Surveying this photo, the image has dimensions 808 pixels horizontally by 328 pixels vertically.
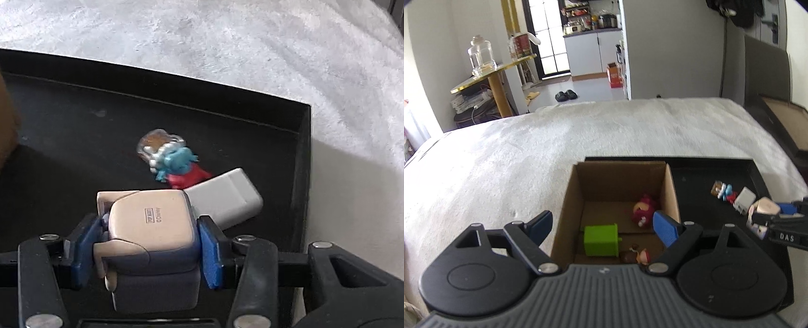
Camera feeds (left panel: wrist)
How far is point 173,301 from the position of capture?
0.131 metres

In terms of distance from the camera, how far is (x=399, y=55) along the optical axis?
446 mm

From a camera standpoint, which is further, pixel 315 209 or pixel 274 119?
pixel 274 119

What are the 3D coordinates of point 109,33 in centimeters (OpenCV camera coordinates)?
(-12.6, -18.1, 45.0)

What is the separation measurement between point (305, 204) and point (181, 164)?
0.097 m

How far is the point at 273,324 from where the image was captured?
6.0cm

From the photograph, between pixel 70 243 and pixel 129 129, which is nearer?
pixel 70 243

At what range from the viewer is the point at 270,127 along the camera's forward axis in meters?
0.330

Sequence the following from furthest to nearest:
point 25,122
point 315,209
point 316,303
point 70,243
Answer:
1. point 25,122
2. point 315,209
3. point 70,243
4. point 316,303

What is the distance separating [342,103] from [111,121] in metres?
0.251

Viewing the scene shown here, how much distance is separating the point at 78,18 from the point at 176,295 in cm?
47.9

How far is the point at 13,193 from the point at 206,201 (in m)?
0.156

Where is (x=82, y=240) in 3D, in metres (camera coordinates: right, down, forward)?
(-0.038, 0.025, 0.108)

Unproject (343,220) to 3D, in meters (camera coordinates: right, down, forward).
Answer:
(0.116, 0.047, 0.269)

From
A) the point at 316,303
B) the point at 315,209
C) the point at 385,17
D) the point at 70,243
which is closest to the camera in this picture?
the point at 316,303

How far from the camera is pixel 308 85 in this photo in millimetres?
392

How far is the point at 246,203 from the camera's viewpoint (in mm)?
250

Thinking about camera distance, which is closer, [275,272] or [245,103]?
[275,272]

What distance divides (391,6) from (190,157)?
66.31 inches

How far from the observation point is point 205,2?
53.1 cm

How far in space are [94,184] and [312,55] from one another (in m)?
0.327

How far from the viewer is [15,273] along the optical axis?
0.082m

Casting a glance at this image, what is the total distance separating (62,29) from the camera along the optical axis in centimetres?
45.6
